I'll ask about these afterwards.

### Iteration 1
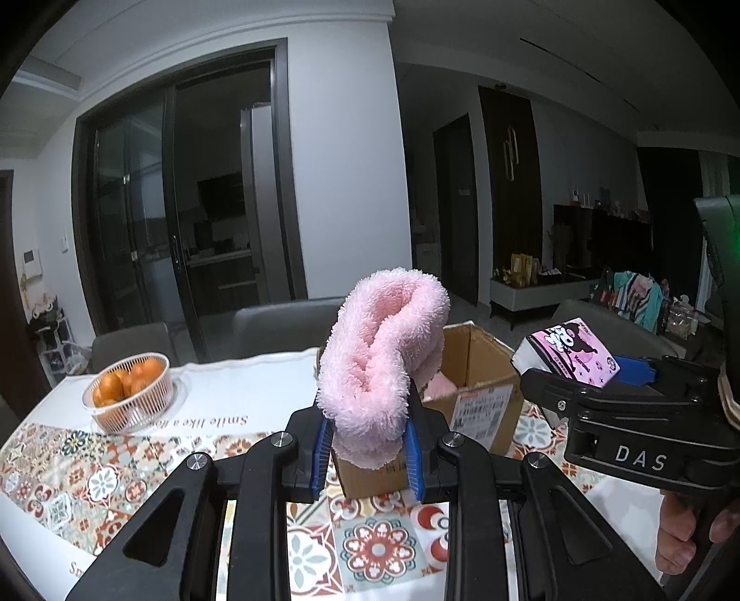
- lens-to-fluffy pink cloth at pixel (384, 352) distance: 10 cm
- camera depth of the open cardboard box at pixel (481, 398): 27 cm

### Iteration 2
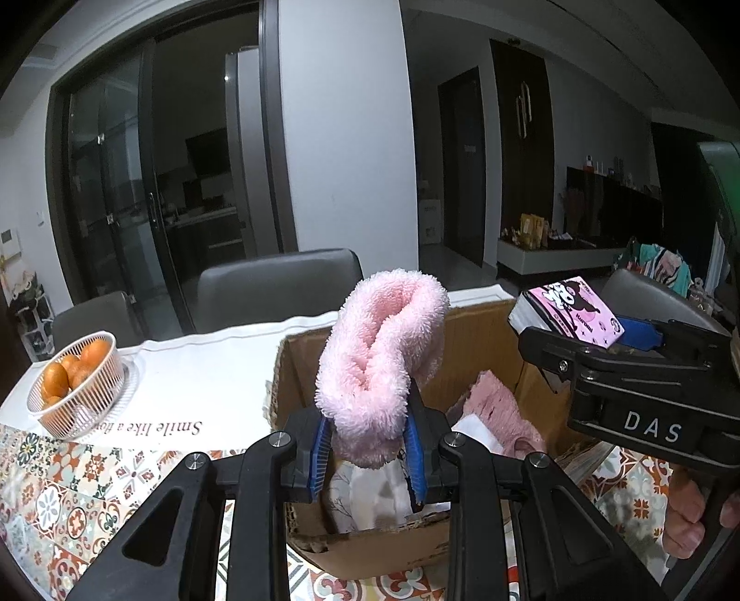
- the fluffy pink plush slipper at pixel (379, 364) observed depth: 10 cm

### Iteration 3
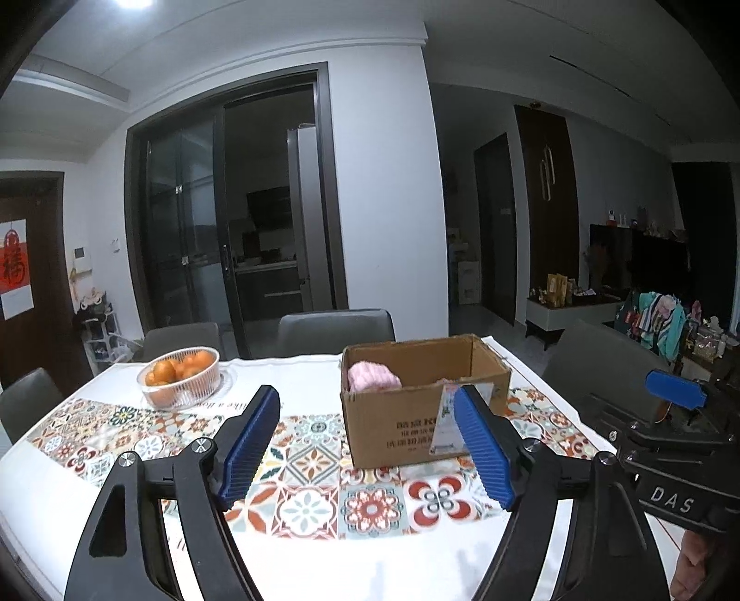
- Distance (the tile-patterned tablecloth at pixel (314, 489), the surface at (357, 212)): 138 cm
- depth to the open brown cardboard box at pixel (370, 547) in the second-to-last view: 9 cm
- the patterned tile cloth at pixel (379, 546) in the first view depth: 23 cm
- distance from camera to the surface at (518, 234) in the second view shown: 207 cm
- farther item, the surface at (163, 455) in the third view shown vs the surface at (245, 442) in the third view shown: the surface at (163, 455) in the third view shown
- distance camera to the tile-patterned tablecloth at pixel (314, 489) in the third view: 35 cm
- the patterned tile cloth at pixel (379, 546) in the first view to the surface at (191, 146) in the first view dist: 404 cm
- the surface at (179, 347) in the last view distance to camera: 82 cm
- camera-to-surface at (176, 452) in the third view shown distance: 41 cm
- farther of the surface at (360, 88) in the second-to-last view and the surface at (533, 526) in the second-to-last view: the surface at (360, 88) in the second-to-last view
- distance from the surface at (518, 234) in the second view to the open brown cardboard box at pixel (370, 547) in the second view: 247 cm
